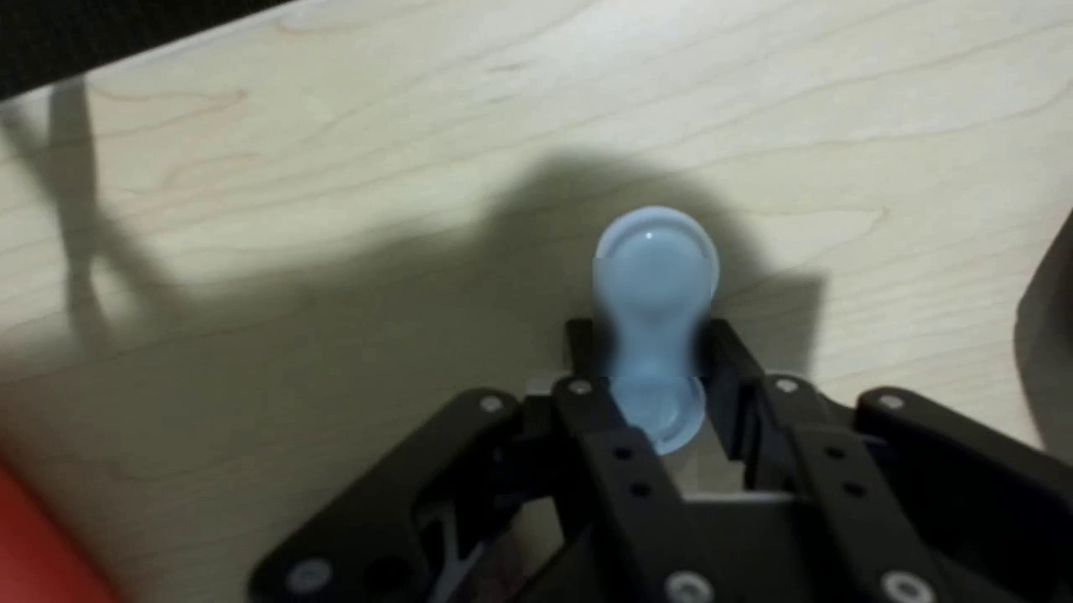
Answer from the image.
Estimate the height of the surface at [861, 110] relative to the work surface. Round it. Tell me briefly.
It's 0 cm up.
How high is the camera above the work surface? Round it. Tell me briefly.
The camera is at 16 cm.
